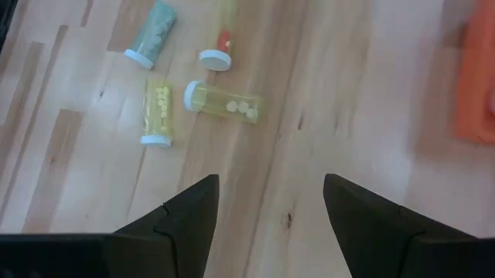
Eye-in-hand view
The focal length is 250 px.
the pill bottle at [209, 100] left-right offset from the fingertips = Left by 1.7 inches.
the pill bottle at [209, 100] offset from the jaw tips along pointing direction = 4.6 inches.
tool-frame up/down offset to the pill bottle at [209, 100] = Up by 0.5 inches.
